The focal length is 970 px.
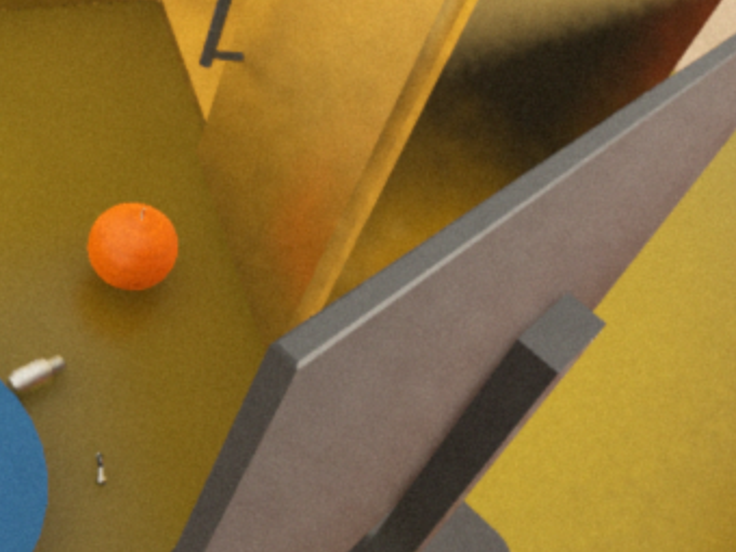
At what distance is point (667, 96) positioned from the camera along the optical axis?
0.343 metres

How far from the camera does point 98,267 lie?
73.7 centimetres

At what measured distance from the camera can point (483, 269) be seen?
0.930 ft

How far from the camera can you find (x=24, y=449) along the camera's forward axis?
0.626m

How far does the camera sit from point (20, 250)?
2.482ft

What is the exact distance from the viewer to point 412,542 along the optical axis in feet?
1.891

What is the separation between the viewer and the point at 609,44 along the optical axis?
1.972ft
